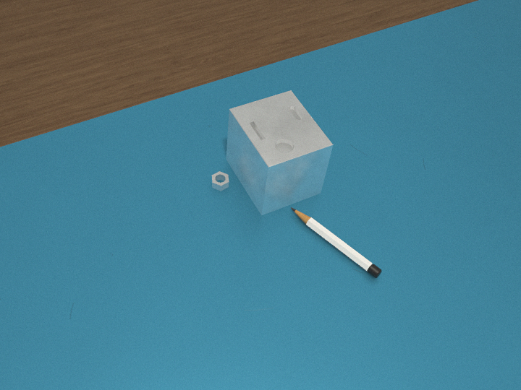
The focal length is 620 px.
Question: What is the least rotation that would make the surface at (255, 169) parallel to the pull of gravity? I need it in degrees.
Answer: 0 deg

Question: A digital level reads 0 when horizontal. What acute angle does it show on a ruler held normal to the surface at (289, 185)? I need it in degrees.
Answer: 0 deg

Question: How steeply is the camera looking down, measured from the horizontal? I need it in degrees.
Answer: 52 deg

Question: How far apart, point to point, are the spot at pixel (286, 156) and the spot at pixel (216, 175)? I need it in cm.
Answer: 9 cm

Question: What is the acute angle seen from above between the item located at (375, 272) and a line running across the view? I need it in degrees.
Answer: 42 deg

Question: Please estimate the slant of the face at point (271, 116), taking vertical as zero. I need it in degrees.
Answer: 90 deg

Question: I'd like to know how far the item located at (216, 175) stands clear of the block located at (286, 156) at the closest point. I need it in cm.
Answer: 1 cm

